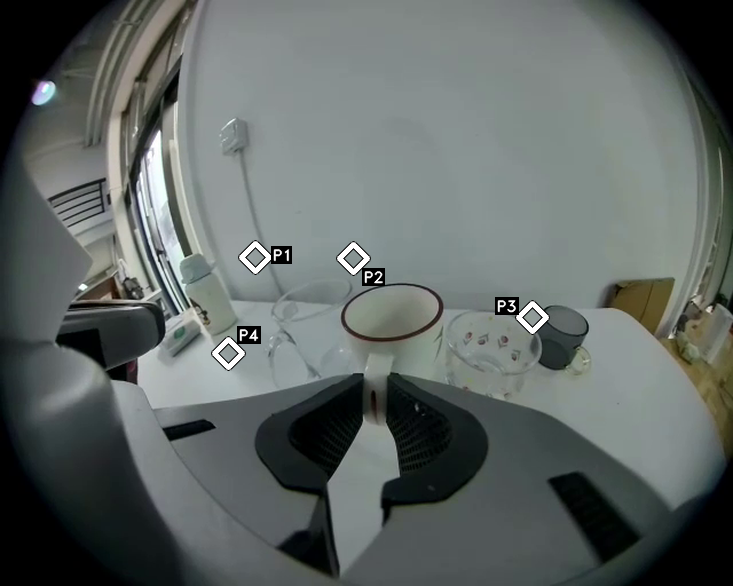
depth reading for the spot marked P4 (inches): 10
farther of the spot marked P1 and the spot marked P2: spot marked P1
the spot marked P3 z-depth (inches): 8
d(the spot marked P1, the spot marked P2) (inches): 13
